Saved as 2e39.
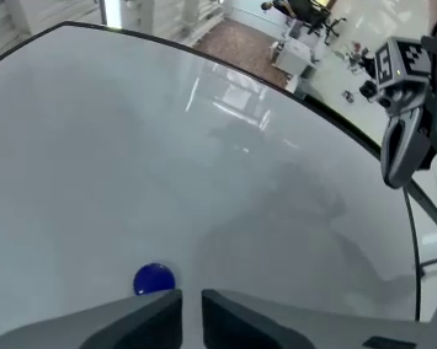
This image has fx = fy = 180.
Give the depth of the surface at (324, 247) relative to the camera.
From where the picture was taken, the surface at (324, 247) is about 21.2 cm away.
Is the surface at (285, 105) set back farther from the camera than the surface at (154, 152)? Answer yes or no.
Yes
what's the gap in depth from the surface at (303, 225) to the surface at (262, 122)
The distance from the camera to the surface at (262, 122) exceeds that to the surface at (303, 225) by 6.6 cm.
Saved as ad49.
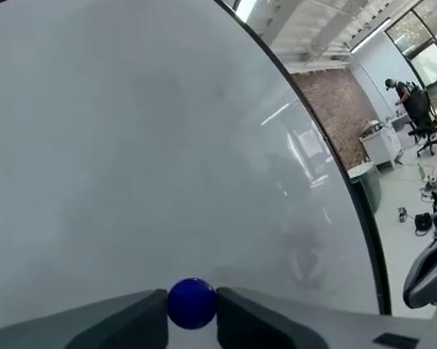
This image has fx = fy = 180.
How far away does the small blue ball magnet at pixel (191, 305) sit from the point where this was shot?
The small blue ball magnet at pixel (191, 305) is at a depth of 8.6 cm.
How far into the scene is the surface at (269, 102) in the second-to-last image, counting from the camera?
The surface at (269, 102) in the second-to-last image lies at roughly 31.6 cm from the camera.
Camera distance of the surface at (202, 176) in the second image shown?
The surface at (202, 176) in the second image shown has a depth from the camera of 20.8 cm.
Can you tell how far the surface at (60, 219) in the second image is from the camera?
The range from the camera to the surface at (60, 219) in the second image is 13.2 cm.
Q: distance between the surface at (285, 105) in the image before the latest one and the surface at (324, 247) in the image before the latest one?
Taking depth into account, the surface at (285, 105) in the image before the latest one and the surface at (324, 247) in the image before the latest one are 24.3 cm apart.
